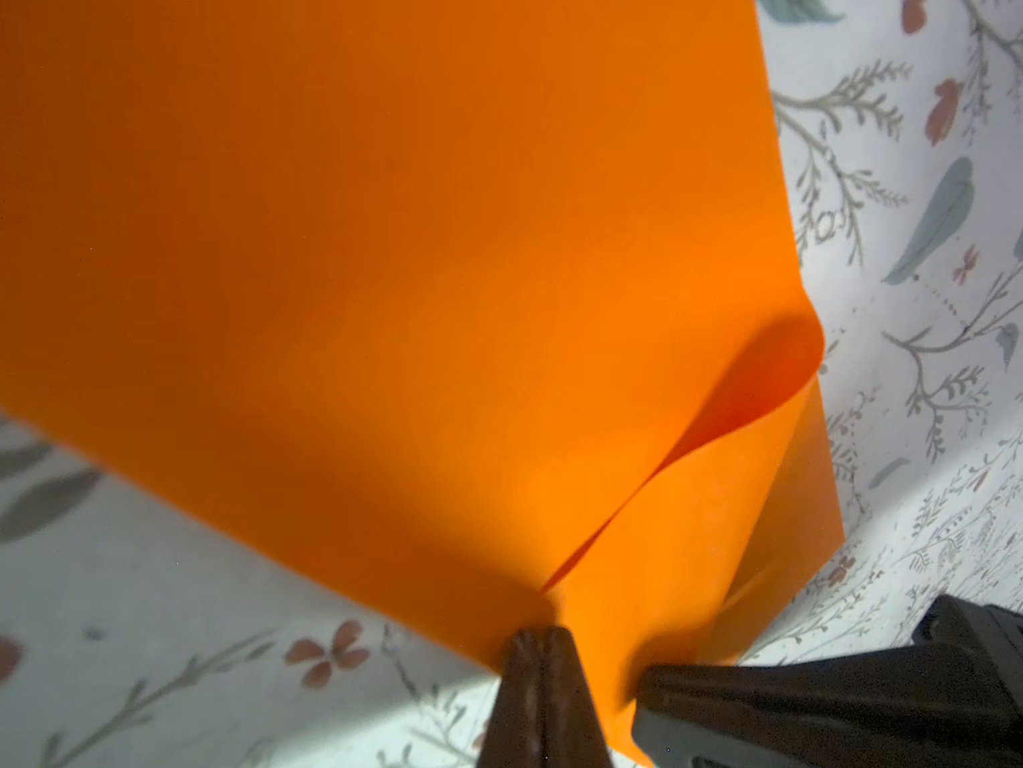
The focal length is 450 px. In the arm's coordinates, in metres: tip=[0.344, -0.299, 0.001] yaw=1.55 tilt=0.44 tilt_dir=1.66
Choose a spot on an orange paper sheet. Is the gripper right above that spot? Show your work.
Orange paper sheet: pixel (376, 266)
Spot straight below the gripper: (534, 642)
Gap right in the picture ≈ -0.022 m
Gap up in the picture ≈ 0.076 m
Picture right, in the arm's axes = (cos(yaw), sin(yaw)) = (cos(1.55), sin(1.55)) = (0.021, 1.000)
Picture up, in the arm's axes = (-sin(yaw), cos(yaw)) = (-1.000, 0.021)
Move = gap right * picture right + gap up * picture up = -0.022 * (0.021, 1.000) + 0.076 * (-1.000, 0.021) = (-0.076, -0.020) m
New position = tip + move = (0.344, -0.299) + (-0.076, -0.020) = (0.268, -0.319) m
Distance to move = sqrt((-0.076)^2 + (-0.020)^2) = 0.079 m
Lined up (within 0.02 m)? 0.079 >= 0.02, so no
